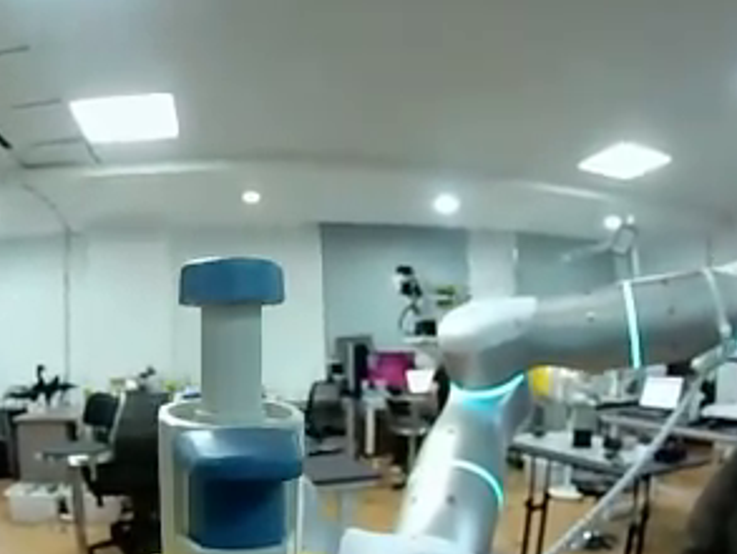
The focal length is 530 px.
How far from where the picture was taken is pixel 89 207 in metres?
4.240

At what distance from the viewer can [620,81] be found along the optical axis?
2785 mm

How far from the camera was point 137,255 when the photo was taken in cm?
496.3

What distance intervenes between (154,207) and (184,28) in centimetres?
268.9

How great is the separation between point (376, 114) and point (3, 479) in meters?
4.471

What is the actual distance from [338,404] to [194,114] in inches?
119.96

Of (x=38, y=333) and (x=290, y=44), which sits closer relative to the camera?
(x=290, y=44)

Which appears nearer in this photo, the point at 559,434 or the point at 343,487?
the point at 343,487

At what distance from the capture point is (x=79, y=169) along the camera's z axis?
3417 mm

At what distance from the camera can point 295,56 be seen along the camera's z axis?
8.405 ft

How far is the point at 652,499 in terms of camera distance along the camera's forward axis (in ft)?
11.821

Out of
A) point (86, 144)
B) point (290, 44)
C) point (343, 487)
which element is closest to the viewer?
point (343, 487)

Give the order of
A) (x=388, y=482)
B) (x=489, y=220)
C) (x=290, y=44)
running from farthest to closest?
(x=489, y=220) → (x=388, y=482) → (x=290, y=44)

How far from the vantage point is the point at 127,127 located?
2.925m

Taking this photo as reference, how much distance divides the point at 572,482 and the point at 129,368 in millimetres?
4141

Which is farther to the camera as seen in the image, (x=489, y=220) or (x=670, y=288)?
(x=489, y=220)

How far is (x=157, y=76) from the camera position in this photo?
252.2cm

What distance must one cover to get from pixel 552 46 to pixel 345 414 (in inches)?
149.46

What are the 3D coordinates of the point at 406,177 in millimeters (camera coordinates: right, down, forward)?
(328, -806, 4324)

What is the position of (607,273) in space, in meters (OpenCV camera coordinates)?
(3.280, -0.157, 6.785)

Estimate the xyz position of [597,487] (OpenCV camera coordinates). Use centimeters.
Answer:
(156.3, 125.5, 307.4)

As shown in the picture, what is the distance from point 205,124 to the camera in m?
3.247

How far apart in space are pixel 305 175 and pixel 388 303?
6.888 feet
